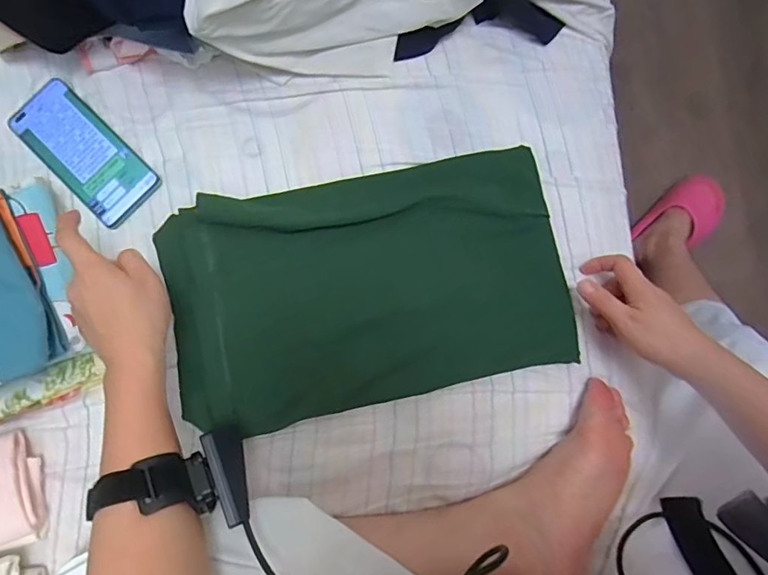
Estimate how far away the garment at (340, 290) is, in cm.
48.6
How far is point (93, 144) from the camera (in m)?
0.496
